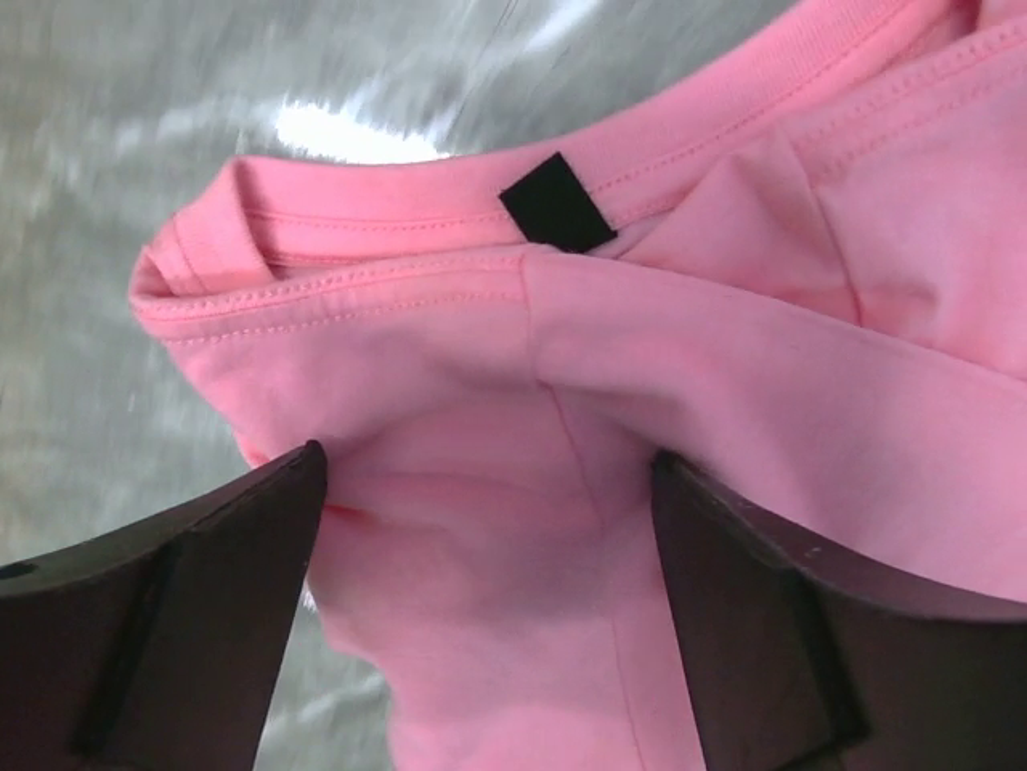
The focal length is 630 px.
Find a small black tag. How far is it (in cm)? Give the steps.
Location: (551, 208)
Opposite edges: (528, 174), (583, 253)
Size in the image = sqrt((583 - 528)**2 + (253 - 174)**2) = 96 px
Real size ~ 2.0 cm
Depth = focal length * real size / size in the image = 630 * 2.0 / 96 = 13.1 cm
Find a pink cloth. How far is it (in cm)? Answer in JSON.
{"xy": [799, 317], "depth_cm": 13.0}
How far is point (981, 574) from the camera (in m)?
0.145
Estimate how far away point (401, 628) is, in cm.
15.7
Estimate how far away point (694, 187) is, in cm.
12.9
